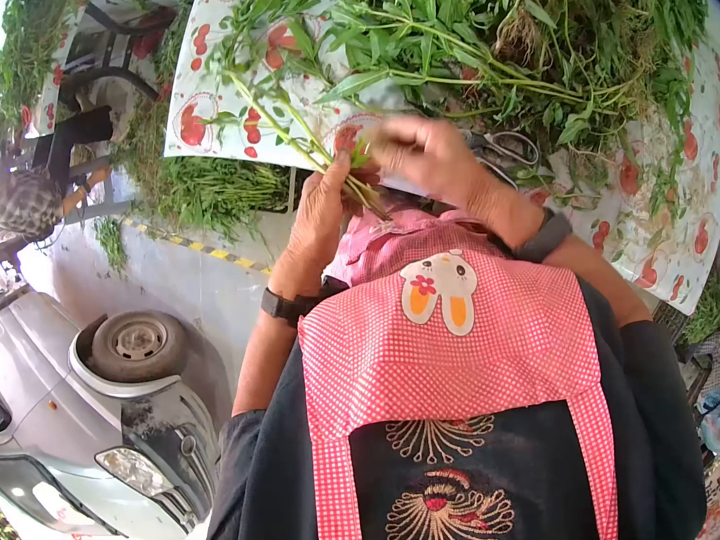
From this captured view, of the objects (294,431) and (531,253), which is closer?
(294,431)

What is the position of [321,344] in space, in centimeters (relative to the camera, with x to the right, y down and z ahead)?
(-2.8, 5.4, 21.5)

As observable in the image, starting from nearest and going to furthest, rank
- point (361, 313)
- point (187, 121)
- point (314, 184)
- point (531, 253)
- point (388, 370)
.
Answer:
point (388, 370), point (361, 313), point (531, 253), point (314, 184), point (187, 121)

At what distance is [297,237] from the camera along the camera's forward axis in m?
0.292

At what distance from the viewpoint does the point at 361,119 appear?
1.272ft

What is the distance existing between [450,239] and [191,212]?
2.984ft

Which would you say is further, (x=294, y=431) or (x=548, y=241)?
(x=548, y=241)

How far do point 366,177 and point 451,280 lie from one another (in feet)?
0.542

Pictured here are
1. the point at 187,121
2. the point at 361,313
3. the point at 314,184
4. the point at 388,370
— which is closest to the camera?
the point at 388,370

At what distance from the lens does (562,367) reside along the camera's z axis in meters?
0.152

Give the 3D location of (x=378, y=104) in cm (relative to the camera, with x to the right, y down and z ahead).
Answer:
(2.7, -23.2, 37.6)

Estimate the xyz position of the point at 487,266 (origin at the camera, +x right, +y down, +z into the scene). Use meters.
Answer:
(0.107, -0.003, 0.237)

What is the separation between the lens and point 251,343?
30.3cm

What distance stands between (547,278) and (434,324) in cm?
10.4

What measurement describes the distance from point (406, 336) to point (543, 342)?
9.4cm

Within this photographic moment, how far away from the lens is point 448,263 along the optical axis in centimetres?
24.0

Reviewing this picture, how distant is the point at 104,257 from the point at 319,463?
2429mm

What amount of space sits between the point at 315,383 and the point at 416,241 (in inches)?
8.06

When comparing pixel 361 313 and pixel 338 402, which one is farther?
pixel 361 313

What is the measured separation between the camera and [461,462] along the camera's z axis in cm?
13.1

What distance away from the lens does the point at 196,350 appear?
162.5 cm

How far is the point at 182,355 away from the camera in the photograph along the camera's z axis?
1521 millimetres

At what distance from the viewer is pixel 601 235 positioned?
0.381m
